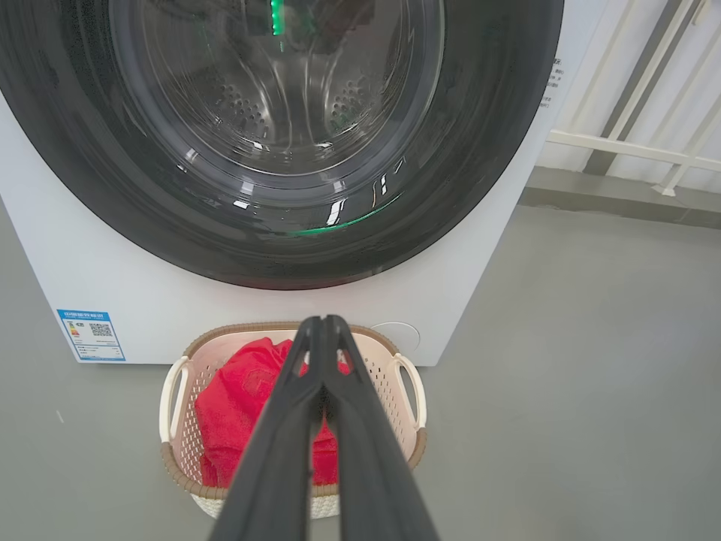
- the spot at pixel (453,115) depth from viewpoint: 15 inches.
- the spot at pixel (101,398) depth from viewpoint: 21 inches.
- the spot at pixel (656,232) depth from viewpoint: 58 inches.
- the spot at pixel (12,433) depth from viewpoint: 18 inches.
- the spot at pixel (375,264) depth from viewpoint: 18 inches.
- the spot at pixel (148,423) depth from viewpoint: 20 inches.
